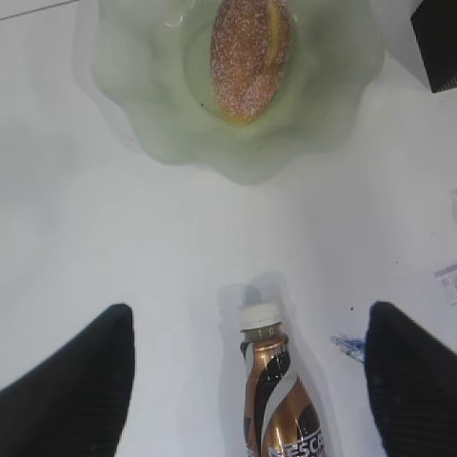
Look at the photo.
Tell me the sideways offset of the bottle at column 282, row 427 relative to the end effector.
That's 2.5 cm to the right.

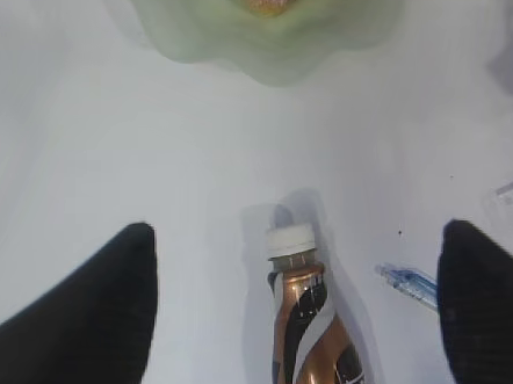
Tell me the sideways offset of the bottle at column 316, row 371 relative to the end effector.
That's 1.4 cm to the right.

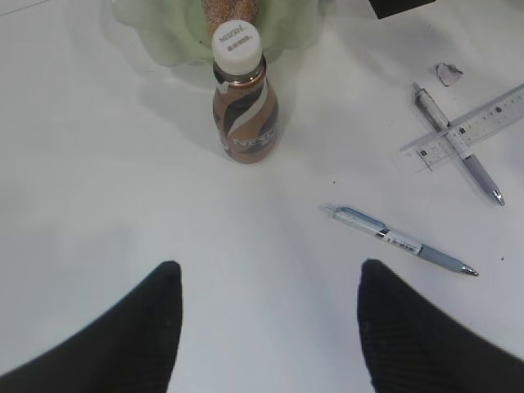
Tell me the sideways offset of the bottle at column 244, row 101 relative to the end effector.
That's 1.7 cm to the left.

